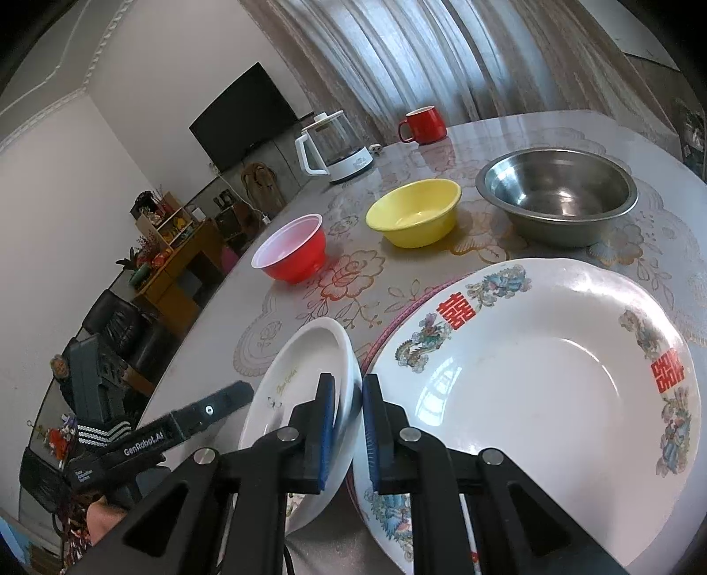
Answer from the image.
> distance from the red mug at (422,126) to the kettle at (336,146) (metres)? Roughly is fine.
0.22m
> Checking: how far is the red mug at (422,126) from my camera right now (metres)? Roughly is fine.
0.53m
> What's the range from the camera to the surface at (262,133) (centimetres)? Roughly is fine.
180cm
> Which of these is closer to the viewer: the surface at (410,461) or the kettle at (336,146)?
the surface at (410,461)
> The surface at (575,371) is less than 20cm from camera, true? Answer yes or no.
yes
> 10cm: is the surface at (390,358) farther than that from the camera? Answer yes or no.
yes
